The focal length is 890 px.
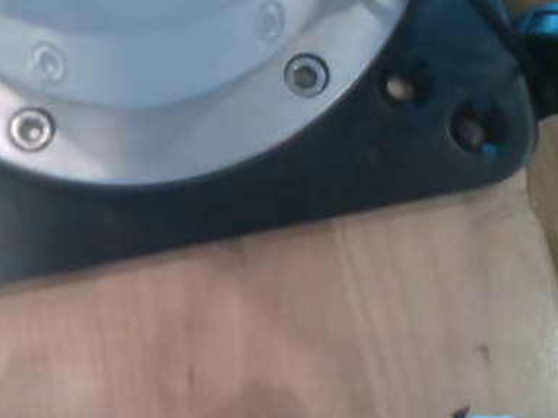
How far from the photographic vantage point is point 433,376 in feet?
0.60

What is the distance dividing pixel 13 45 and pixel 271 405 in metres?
0.10

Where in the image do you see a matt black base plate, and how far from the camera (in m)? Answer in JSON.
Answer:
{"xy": [179, 206], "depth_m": 0.165}

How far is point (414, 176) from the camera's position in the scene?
18.4 centimetres

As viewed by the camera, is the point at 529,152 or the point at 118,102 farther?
the point at 529,152

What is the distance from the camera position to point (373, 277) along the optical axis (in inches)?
7.23

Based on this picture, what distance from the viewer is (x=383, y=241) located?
18.5cm

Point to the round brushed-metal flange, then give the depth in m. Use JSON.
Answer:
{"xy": [108, 98], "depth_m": 0.129}

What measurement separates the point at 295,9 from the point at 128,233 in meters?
0.08

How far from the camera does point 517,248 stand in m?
0.19

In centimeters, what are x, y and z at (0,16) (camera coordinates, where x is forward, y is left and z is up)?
(10.2, 3.2, 2.2)

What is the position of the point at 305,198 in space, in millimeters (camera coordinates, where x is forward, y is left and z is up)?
(177, -5, 2)

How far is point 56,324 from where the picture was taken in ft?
0.58

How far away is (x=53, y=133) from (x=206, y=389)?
0.06 metres

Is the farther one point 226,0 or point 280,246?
point 280,246

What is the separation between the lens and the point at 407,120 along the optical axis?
7.27 inches

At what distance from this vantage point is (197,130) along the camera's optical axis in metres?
0.15

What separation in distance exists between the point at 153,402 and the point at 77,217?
0.133ft

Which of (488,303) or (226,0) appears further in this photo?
(488,303)
